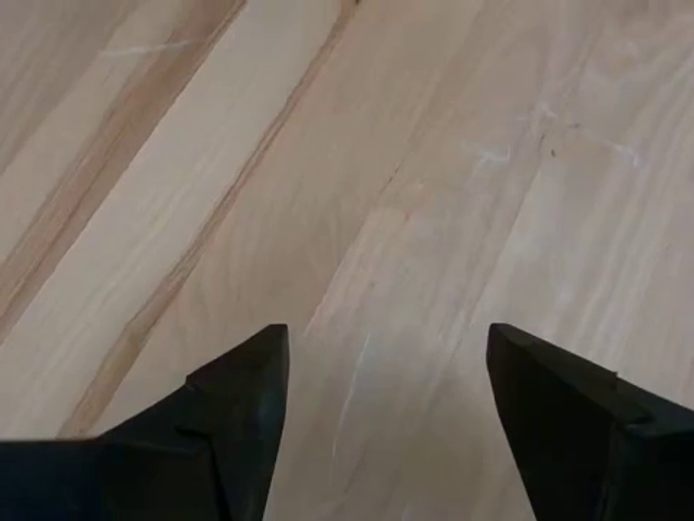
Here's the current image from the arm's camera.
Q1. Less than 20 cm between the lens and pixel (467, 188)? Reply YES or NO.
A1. YES

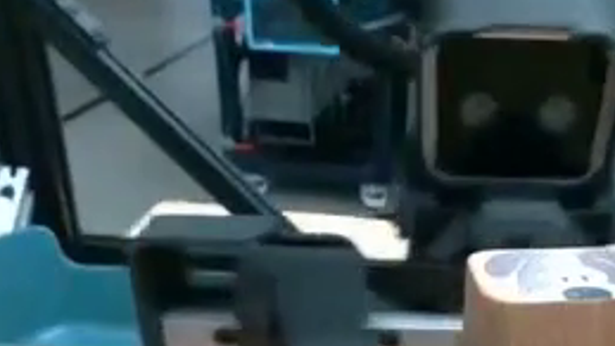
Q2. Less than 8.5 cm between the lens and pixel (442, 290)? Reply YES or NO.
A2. NO

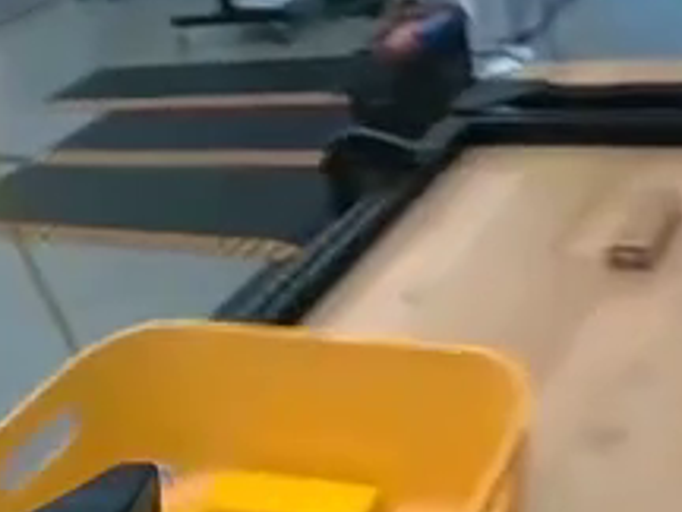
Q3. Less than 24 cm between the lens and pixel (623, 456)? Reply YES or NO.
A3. NO

